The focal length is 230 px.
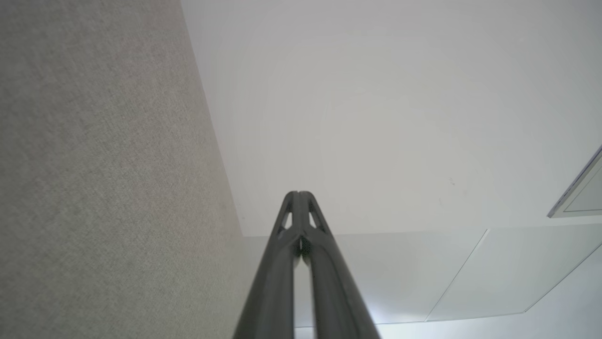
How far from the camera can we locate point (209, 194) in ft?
1.184

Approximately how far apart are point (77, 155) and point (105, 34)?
97 mm

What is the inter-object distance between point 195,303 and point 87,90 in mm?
278

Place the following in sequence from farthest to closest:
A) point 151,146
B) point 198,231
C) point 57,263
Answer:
point 198,231 > point 151,146 > point 57,263

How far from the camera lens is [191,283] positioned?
11.39 inches

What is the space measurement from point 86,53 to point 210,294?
0.345 m

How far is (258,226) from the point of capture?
0.820 metres

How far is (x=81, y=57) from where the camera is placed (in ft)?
0.494

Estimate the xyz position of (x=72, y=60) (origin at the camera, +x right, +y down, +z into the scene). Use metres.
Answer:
(-0.149, -0.066, 0.143)

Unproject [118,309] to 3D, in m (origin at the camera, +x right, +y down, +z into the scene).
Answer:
(-0.144, 0.118, 0.174)

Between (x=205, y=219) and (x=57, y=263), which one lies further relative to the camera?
(x=205, y=219)

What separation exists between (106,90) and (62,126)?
0.154ft

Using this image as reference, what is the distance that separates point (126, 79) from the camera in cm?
19.1

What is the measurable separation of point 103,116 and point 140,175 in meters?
0.059

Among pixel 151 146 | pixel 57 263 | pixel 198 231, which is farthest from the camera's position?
pixel 198 231

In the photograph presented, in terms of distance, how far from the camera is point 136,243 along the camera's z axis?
0.642 ft

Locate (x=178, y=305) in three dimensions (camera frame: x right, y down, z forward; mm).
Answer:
(-140, 166, 257)

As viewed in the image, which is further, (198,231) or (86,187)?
(198,231)

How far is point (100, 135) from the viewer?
164 mm

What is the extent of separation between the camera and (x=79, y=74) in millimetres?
149

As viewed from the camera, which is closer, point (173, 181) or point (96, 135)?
point (96, 135)

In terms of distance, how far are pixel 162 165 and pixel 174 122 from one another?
58 millimetres

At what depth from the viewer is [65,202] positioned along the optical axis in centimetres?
13.7
